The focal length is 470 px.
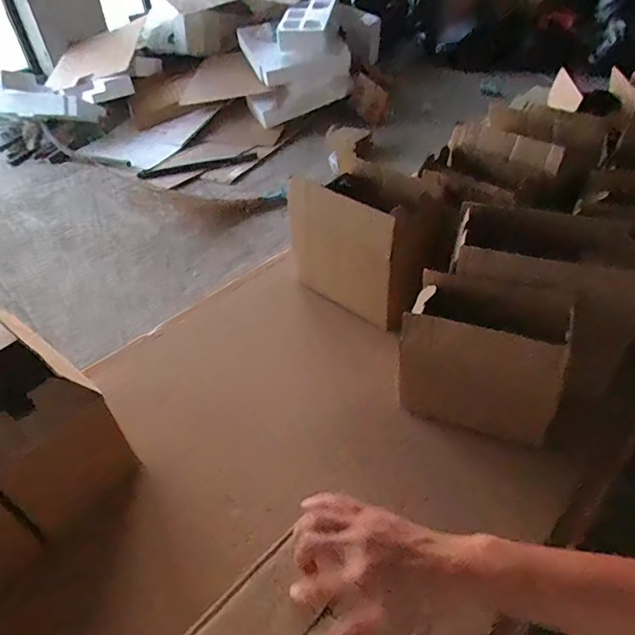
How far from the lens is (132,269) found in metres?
2.301

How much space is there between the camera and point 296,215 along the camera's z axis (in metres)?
0.816

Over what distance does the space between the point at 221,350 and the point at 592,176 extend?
2.491ft

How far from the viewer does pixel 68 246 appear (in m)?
2.460

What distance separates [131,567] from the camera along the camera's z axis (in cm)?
62.3

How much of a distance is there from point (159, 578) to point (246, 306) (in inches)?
15.83

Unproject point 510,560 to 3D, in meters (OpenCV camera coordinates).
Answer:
(0.137, 0.172, 0.334)

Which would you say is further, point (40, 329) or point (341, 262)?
point (40, 329)

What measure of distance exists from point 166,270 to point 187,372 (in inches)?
64.29

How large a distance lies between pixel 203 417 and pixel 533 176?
72.0 cm

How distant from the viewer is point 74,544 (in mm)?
610

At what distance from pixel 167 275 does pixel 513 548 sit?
207.3cm

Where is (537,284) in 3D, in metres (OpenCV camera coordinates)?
(0.271, -0.041, 0.583)

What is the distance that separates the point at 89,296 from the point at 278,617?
2.130 metres

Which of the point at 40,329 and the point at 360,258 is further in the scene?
the point at 40,329

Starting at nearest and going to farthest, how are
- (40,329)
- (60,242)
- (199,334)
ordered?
(199,334)
(40,329)
(60,242)

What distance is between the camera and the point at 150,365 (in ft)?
2.341

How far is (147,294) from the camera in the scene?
2.128m

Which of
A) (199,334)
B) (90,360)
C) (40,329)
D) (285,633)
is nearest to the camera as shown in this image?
(285,633)

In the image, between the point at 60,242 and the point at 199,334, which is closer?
the point at 199,334

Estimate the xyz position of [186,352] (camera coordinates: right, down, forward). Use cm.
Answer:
(-20.6, 5.5, 74.0)

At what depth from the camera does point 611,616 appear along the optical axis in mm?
317

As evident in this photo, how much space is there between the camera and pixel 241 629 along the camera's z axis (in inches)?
14.46
